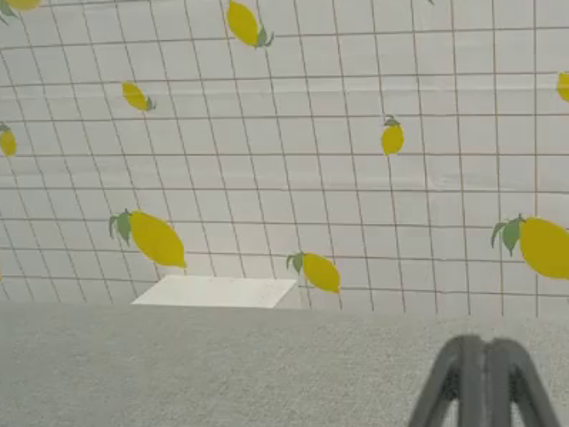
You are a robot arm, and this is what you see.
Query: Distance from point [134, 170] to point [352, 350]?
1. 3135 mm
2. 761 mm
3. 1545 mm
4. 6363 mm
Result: 2
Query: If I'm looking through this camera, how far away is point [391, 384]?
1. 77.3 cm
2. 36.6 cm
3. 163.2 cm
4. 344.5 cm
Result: 2
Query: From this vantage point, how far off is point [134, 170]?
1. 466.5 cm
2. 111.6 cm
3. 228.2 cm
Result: 2
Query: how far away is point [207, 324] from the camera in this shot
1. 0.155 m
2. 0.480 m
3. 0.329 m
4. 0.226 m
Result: 2
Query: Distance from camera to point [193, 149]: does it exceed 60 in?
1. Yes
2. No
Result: 2
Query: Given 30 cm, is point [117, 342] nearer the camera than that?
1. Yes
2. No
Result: 2
